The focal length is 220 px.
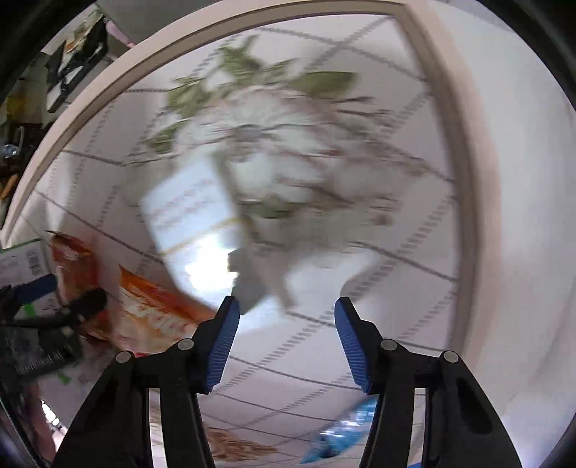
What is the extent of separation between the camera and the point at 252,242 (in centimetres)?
14.0

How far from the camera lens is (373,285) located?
0.468ft

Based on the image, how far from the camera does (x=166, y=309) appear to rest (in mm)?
134

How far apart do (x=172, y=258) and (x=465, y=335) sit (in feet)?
0.880

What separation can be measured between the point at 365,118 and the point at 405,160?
3.7 centimetres

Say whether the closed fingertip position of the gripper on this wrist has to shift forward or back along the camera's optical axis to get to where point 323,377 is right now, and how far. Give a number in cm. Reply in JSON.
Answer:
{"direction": "forward", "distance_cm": 3.7}

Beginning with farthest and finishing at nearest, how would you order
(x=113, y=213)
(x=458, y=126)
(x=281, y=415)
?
1. (x=281, y=415)
2. (x=113, y=213)
3. (x=458, y=126)

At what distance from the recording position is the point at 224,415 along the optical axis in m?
0.192

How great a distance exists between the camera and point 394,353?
0.207 feet

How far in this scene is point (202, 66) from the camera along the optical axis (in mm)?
111

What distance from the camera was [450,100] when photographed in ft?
0.340

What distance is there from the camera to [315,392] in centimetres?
17.2

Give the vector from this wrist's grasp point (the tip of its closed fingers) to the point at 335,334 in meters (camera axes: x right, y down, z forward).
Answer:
(0.035, 0.030, 0.024)

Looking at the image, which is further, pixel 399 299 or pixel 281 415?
pixel 281 415

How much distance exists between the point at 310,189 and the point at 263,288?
0.235 ft

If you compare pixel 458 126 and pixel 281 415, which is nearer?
pixel 458 126

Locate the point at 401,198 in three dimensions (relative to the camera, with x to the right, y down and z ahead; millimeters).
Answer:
(74, -30, 127)

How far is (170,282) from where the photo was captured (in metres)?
0.151

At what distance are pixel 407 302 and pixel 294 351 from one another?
0.309 ft

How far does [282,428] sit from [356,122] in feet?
0.996

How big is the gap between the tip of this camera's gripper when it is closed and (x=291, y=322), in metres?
0.030

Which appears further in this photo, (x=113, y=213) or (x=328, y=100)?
(x=113, y=213)

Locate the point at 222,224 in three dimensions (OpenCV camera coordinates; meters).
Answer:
(-0.041, -0.013, 0.138)

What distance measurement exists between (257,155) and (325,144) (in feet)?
0.138

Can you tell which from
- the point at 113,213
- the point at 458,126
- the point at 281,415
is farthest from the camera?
the point at 281,415

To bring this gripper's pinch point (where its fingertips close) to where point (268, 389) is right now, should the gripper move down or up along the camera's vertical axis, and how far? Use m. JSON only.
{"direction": "down", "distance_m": 0.097}

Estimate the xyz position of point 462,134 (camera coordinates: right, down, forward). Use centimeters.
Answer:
(13.0, -8.2, 10.9)
